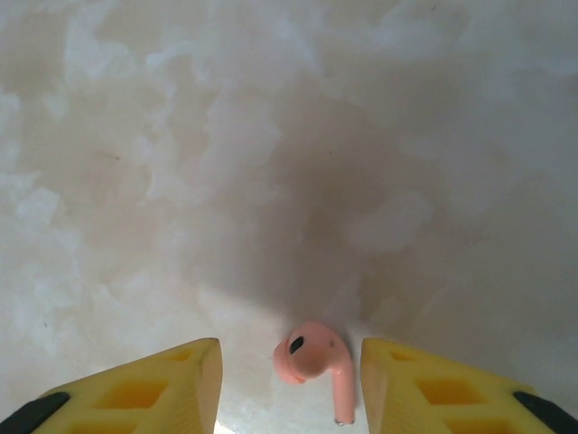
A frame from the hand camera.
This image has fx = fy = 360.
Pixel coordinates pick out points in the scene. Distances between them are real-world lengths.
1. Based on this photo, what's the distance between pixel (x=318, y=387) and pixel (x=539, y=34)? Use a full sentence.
The vector from pixel (x=318, y=387) to pixel (x=539, y=34) has a length of 12.0 centimetres.
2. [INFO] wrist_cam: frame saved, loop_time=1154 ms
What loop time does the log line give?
The log line gives a loop time of 1154 ms.
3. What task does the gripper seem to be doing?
Picking up a small object
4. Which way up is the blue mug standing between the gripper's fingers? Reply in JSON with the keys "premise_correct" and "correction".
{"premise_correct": false, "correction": "There is no blue mug; the object between the fingers is a pinkish earbud with a stem."}
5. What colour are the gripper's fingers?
Yellow
